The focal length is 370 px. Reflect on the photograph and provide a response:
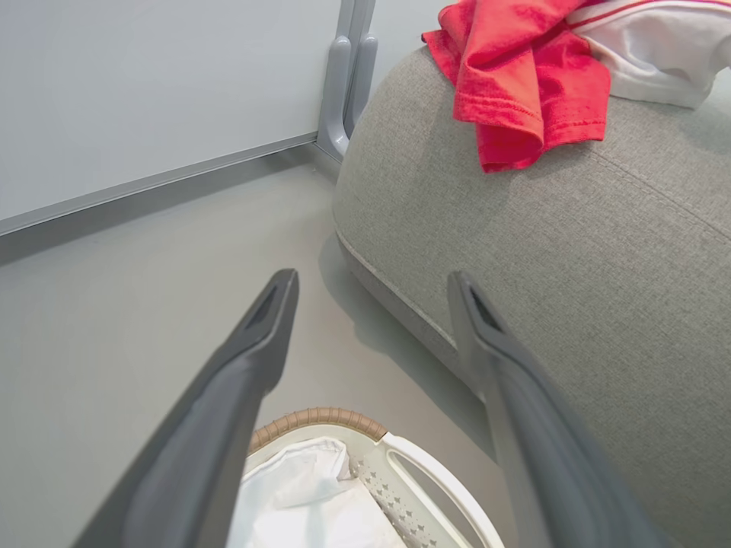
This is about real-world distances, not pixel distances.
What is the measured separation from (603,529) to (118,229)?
1.962ft

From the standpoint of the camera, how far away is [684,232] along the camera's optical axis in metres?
0.233

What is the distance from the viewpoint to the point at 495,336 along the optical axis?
82mm

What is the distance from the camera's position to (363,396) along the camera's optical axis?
0.441 meters

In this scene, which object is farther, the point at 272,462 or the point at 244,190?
the point at 244,190

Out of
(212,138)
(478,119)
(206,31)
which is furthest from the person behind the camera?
(212,138)

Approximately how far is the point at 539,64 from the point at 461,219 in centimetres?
13.0

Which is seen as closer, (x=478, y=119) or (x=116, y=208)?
(x=478, y=119)

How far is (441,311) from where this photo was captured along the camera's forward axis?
0.371 metres

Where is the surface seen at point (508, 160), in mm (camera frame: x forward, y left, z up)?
(261, -102, 82)

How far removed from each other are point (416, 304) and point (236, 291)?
0.804ft

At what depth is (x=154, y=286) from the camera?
465mm

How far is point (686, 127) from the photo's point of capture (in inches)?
10.55

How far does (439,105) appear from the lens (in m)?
0.305

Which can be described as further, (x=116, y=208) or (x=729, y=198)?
(x=116, y=208)

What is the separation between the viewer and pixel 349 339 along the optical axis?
48.7 centimetres

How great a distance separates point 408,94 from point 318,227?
1.038 ft

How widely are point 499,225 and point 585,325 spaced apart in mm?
97

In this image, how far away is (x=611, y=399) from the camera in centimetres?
28.4

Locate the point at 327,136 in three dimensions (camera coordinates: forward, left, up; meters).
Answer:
(0.655, 0.067, 0.248)

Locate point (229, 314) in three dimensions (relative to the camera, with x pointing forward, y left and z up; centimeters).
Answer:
(46.6, 17.0, -5.1)

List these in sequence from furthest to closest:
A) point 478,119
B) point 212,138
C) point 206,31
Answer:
point 212,138 > point 206,31 > point 478,119

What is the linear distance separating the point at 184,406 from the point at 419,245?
304mm
